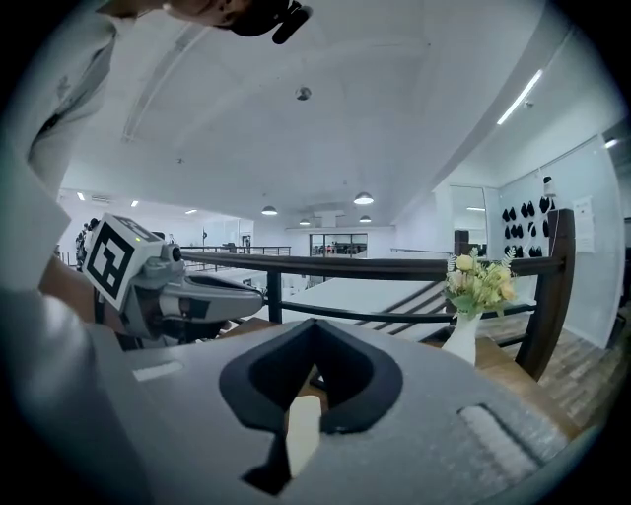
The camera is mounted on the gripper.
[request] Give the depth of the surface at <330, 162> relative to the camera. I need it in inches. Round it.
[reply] 136 inches
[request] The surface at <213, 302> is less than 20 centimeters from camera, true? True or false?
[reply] True
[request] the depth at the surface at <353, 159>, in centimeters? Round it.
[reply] 332 centimeters
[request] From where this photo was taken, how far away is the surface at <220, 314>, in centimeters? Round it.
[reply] 12 centimeters
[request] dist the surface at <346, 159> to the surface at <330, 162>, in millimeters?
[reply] 407 millimeters
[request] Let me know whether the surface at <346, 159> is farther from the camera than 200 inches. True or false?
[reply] False
